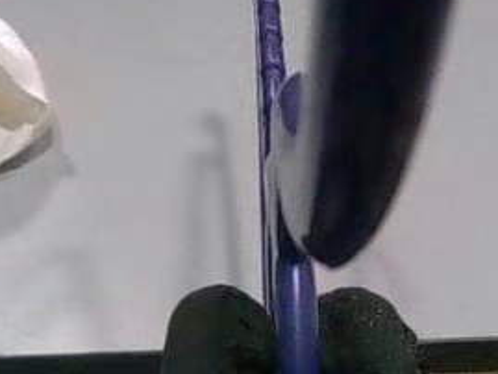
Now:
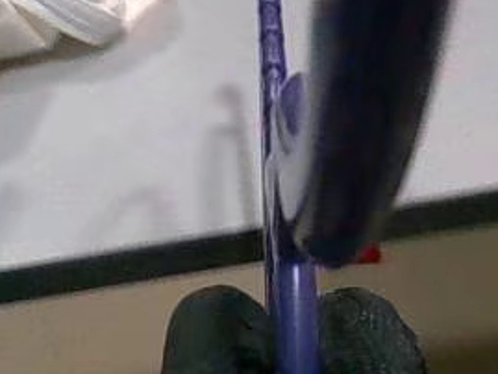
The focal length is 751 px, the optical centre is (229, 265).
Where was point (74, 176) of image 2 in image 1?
[135, 251]
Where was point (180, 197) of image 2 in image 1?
hidden
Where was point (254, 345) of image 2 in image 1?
on the gripper
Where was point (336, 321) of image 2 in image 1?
on the gripper
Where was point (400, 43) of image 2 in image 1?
on the gripper
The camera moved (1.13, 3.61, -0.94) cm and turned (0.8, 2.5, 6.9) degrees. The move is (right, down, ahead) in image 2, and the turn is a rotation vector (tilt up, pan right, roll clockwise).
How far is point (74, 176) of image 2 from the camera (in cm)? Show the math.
Same point in image 1: (135, 251)
Lens distortion: small
Corrected for the turn = (135, 251) rotated by (-0.8, -2.5, -6.9) degrees = (101, 275)
Disparity in y = 275 − 176 = 99 px
Pixels from centre = 275 − 265 = 10 px
Depth = (focal length × move down − pixels from centre × move ahead) / disparity = (751 × 3.61 − 10 × (-0.94)) / 99 = (2711.11 − (-9.4)) / 99 = 2720.51 / 99 = 27.5 cm
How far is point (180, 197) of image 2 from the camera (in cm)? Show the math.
Same point in image 1: hidden, so can't triangulate
Estimated depth ≈ 25.7 cm
